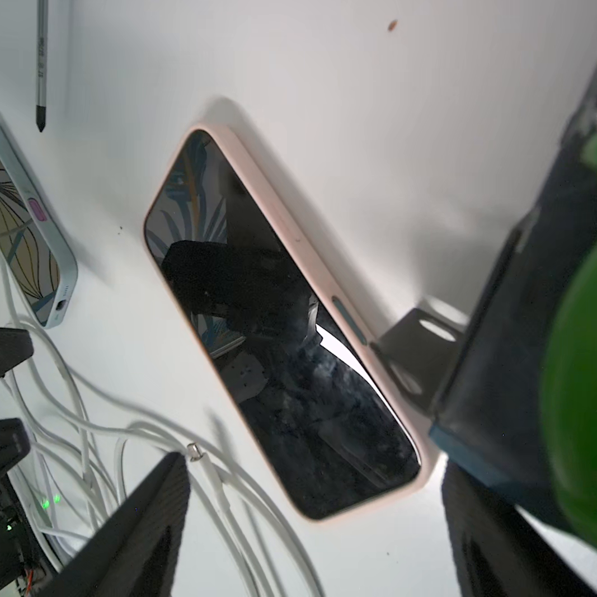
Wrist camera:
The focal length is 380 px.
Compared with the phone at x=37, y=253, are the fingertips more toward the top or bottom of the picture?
bottom

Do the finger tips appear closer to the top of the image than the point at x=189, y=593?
yes

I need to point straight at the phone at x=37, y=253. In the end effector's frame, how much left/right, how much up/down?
left by 19.5 centimetres, down by 2.8 centimetres

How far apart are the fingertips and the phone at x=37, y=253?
26.1 centimetres

